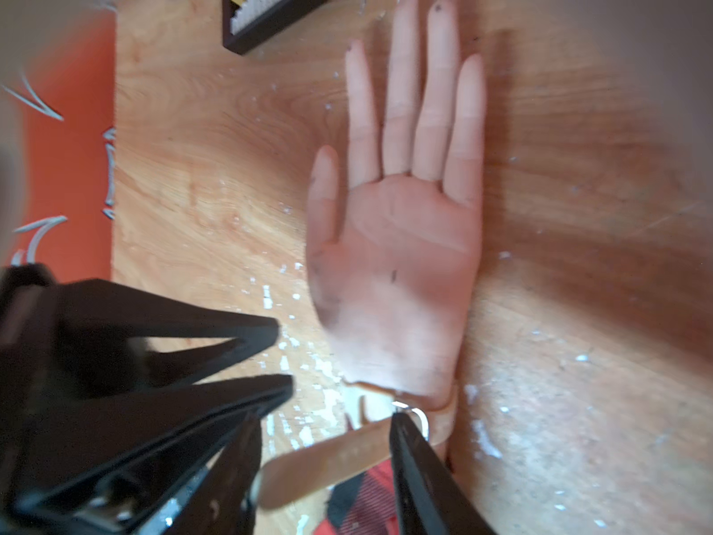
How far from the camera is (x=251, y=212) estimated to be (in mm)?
261

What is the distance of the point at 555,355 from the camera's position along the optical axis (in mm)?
137

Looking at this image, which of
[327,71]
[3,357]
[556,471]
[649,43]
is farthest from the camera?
[327,71]

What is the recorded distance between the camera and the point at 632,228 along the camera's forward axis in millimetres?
121

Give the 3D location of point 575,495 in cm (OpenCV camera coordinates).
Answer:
(9.0, 8.9, 13.8)

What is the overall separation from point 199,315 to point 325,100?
15.6cm

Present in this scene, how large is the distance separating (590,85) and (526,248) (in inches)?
2.43

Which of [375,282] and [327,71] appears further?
[327,71]

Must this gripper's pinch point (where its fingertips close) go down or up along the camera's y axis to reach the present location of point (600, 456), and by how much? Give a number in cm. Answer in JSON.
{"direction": "down", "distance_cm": 2.1}

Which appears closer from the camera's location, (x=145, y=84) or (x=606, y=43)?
(x=606, y=43)

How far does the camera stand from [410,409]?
13.9 cm

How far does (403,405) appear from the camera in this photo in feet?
0.462

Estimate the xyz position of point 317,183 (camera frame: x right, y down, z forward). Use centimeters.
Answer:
(-2.2, -4.2, 16.0)

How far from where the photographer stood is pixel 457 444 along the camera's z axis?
16.5 centimetres

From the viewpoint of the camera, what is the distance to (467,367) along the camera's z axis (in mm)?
159

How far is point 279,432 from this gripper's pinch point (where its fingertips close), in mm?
191

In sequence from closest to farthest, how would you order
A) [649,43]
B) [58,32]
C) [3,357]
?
[3,357], [649,43], [58,32]

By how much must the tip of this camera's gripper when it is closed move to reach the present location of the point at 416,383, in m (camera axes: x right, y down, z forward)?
(0.036, 0.000, 0.046)

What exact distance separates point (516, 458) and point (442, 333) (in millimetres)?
66

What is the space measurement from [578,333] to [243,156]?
261mm

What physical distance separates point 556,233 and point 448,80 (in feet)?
0.261

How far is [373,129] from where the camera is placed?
6.44 inches

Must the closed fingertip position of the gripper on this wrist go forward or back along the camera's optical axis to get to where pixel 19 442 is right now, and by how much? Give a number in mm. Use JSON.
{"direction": "back", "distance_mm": 25}

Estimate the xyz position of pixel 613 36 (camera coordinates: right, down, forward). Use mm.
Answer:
(94, -80, 119)

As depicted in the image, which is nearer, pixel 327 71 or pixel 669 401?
pixel 669 401

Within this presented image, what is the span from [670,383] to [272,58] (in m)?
0.286

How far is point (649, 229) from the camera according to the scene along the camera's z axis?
0.388 ft
